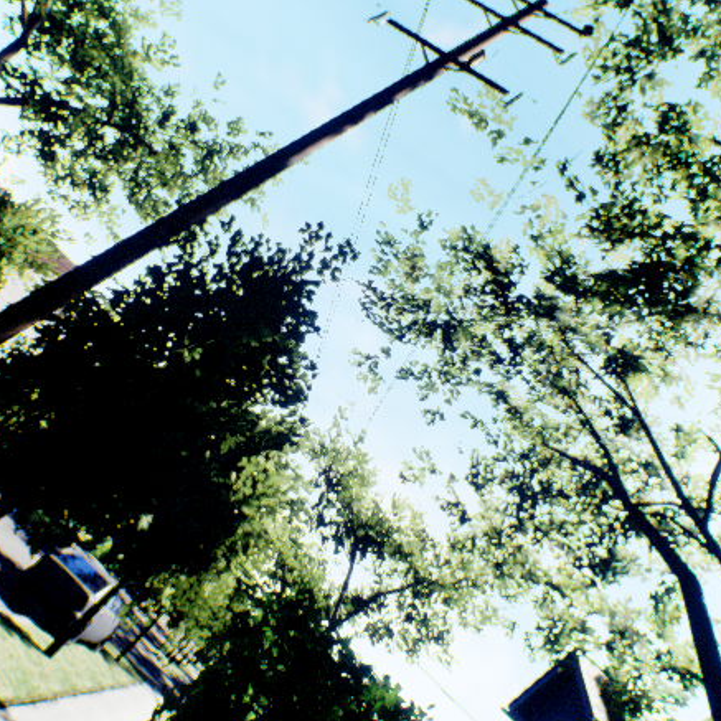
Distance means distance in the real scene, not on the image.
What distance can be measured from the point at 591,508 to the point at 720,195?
6.72m

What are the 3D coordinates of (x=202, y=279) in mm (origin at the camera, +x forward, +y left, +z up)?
(7022, 2178, 1135)

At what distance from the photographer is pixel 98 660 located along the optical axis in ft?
49.3

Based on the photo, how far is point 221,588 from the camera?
18623 mm

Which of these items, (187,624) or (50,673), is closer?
(50,673)

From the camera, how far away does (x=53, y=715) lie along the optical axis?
868cm

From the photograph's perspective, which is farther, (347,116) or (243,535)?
(243,535)

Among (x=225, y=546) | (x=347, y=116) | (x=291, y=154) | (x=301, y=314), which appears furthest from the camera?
(x=225, y=546)

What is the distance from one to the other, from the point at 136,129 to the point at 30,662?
20.0 metres

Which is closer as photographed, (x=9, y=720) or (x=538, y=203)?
(x=9, y=720)

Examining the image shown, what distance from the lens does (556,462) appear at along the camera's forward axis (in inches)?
529

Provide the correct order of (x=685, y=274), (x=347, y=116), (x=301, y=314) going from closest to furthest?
(x=347, y=116), (x=301, y=314), (x=685, y=274)

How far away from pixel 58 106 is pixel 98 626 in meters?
19.0

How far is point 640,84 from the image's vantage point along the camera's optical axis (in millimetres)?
8383

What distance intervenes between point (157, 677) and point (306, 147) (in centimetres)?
2593

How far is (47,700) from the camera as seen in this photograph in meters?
8.92

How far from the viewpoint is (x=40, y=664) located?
10069 millimetres

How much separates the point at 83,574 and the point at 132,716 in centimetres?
373

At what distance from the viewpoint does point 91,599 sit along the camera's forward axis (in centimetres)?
1295

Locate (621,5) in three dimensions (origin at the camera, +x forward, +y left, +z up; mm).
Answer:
(8087, -4040, 5574)

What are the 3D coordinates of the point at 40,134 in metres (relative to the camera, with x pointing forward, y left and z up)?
(17.65, 11.40, 8.09)

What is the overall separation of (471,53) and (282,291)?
4369mm

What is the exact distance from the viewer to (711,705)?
7.57 meters
